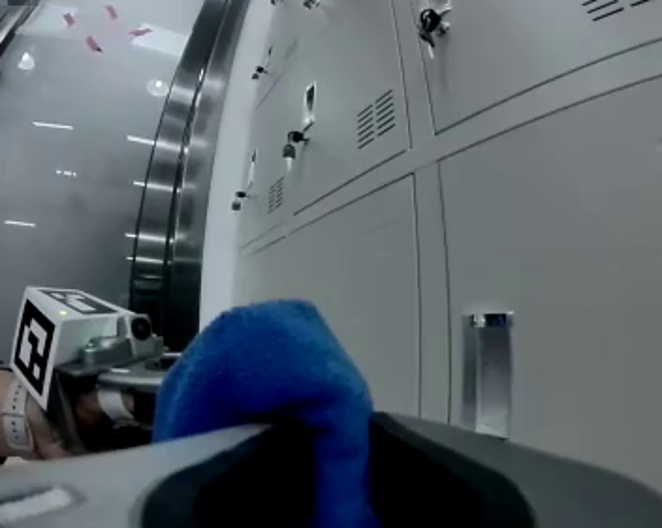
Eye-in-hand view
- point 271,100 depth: 71.3 centimeters
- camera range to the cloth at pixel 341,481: 8.4 centimeters
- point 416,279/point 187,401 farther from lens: Point 416,279
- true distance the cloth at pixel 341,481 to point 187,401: 5.9 centimeters
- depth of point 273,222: 56.3 centimeters
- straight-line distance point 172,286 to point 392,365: 60.7 centimeters
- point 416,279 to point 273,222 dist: 37.1 centimeters
